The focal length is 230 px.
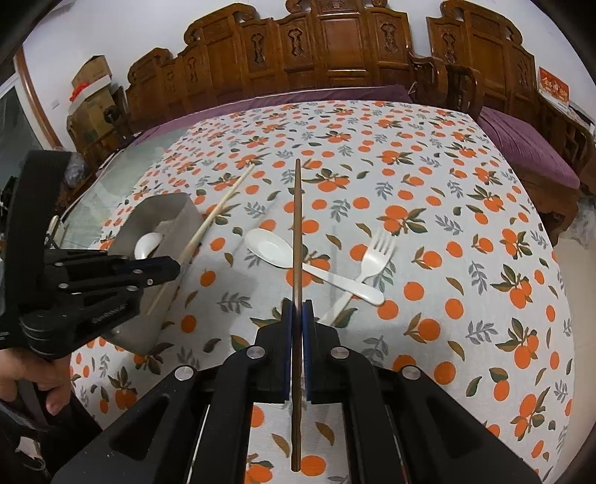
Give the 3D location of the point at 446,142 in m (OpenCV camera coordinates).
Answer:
(0.286, -0.208, 0.331)

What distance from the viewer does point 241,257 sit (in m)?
0.26

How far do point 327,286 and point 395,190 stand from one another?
162mm

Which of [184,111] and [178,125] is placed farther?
[184,111]

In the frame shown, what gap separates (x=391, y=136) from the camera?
36.0 centimetres

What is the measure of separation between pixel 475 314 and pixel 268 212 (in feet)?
0.88

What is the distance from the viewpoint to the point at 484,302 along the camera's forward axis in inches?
6.55

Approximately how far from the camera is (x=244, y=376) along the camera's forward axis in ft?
0.22

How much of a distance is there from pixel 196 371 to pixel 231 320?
15.1 cm

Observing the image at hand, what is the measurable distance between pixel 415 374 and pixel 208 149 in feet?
1.79

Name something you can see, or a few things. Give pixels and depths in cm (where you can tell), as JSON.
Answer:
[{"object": "metal tray", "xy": [164, 209], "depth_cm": 30.9}, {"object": "dark brown chopstick", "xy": [297, 231]}, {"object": "light chopstick", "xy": [207, 223]}]

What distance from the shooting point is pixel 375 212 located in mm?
258

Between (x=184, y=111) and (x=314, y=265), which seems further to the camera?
(x=184, y=111)

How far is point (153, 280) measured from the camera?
15.6 centimetres

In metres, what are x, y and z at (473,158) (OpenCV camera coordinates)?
(0.316, -0.166, 0.294)

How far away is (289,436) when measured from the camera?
5.53 inches

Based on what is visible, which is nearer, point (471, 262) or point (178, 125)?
point (471, 262)

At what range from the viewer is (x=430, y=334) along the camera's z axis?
16.7 cm
